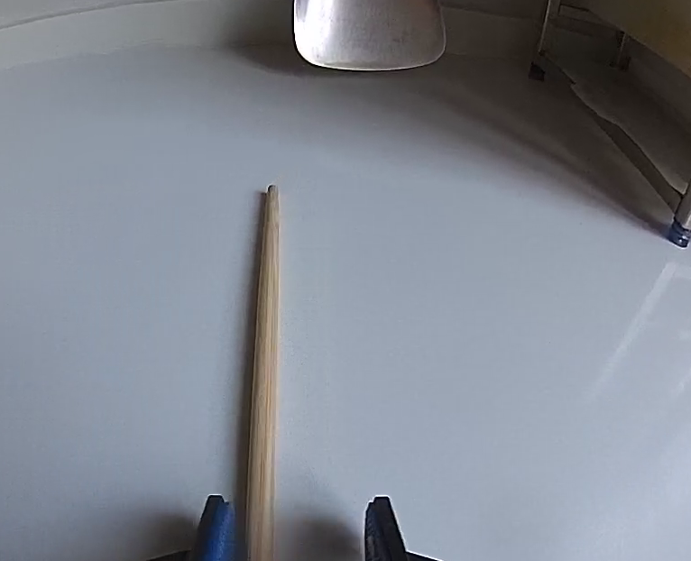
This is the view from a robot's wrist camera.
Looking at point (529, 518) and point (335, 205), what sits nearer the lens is point (529, 518).
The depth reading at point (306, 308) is 18 centimetres.
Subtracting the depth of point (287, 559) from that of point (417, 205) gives 12 centimetres.
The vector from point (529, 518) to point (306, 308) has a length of 9 centimetres.
